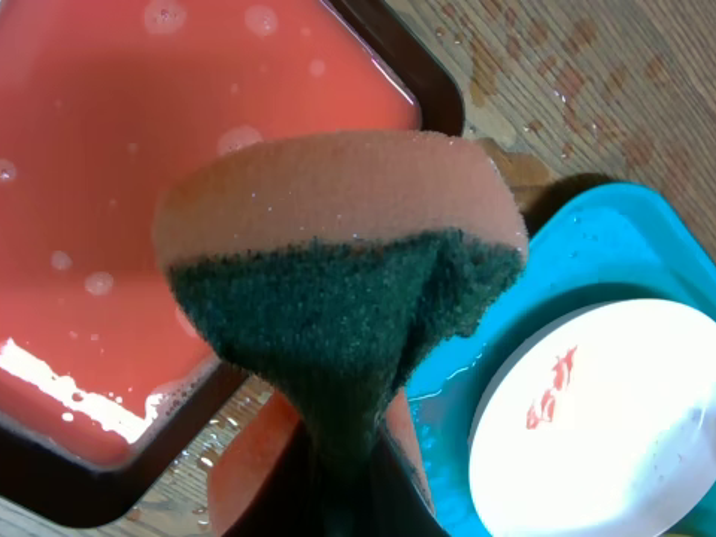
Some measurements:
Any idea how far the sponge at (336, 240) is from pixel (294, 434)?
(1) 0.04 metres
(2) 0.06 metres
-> 1
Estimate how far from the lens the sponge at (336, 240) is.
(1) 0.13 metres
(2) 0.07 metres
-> 2
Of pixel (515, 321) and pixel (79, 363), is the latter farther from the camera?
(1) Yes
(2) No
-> 2
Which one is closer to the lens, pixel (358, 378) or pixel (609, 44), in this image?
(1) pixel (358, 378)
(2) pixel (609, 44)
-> 1
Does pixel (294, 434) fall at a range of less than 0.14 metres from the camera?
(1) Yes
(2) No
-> 1
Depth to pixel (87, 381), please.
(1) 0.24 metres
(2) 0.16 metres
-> 1
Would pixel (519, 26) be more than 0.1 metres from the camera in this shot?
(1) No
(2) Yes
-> 2
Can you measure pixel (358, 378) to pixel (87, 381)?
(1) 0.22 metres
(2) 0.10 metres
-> 1
